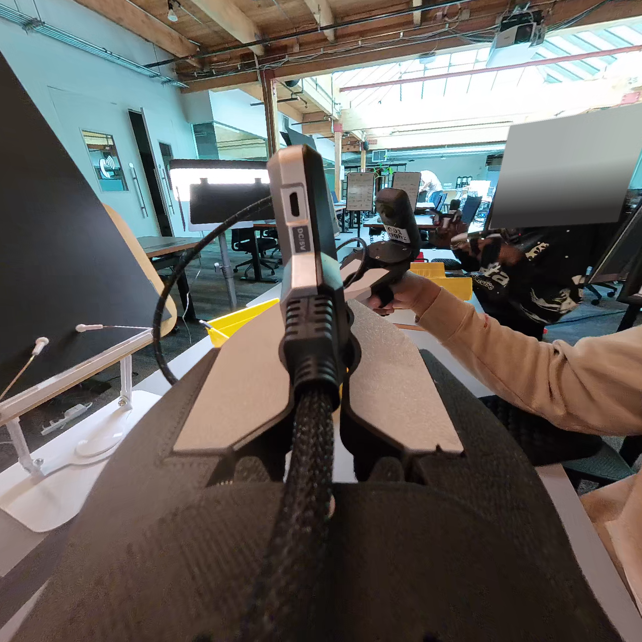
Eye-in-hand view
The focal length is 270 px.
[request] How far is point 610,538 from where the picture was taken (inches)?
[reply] The depth is 12.1 in.
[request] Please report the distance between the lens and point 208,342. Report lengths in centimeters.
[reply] The depth is 73.2 cm.
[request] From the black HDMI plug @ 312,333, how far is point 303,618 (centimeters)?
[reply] 5.5 cm
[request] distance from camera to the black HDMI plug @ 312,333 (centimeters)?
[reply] Roughly 7.7 cm from the viewpoint.
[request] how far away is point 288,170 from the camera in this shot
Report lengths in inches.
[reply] I'd estimate 3.4 in.
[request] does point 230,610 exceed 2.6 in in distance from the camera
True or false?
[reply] False
